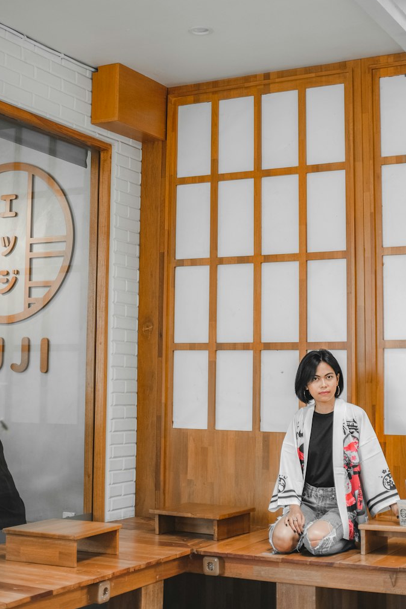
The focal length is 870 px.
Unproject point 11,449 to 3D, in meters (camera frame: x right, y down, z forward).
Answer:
(-0.91, 0.68, 4.16)

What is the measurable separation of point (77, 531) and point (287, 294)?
1.72 metres

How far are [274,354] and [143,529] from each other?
3.70 ft

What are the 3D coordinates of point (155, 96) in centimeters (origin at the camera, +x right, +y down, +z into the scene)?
(-27, -120, 497)

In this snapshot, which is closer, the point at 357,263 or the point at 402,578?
the point at 402,578

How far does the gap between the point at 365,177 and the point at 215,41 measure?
1038 millimetres

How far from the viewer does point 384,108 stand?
14.7 ft

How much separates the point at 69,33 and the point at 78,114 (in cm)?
50

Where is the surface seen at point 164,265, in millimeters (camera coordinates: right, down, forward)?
(-219, -222, 4998)

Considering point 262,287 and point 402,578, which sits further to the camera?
point 262,287

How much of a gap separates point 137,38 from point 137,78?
20.7 inches

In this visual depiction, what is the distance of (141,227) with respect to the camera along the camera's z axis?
16.7ft

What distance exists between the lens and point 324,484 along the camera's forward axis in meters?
4.11

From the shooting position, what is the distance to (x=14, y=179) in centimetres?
421

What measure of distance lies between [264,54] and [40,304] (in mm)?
1746

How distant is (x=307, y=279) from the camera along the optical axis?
182 inches

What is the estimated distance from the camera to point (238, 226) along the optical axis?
15.9 ft

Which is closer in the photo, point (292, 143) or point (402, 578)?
point (402, 578)

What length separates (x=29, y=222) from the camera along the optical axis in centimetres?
430

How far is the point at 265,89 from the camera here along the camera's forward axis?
4.81 metres

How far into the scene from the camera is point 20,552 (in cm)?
366
